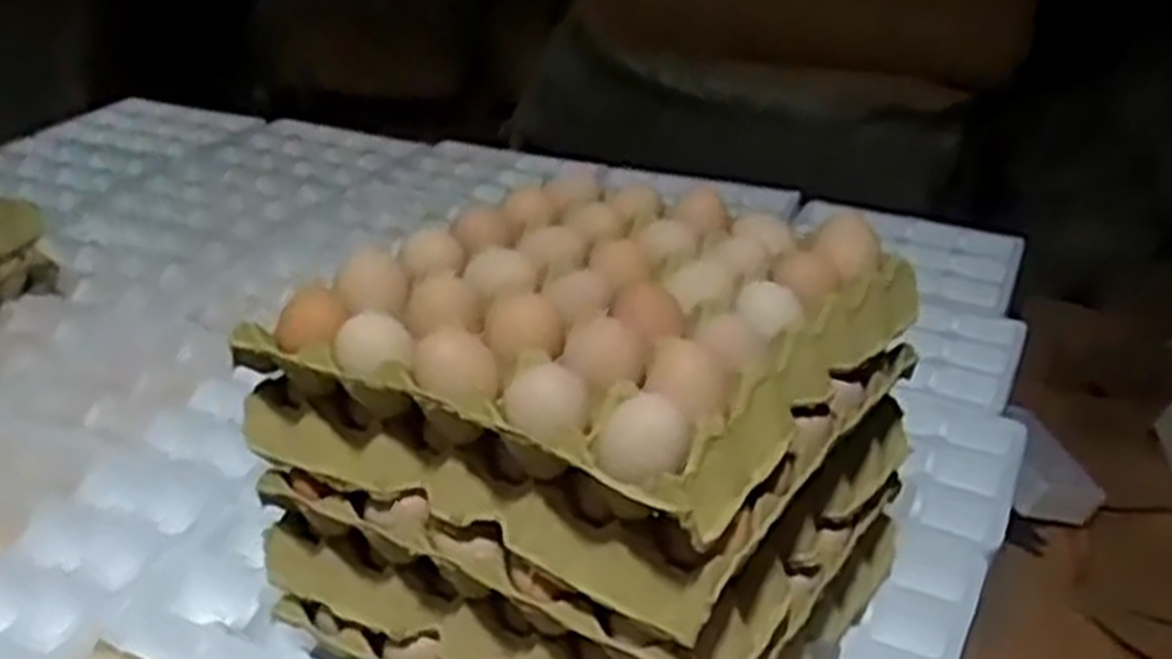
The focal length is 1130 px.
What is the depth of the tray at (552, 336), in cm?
62.1
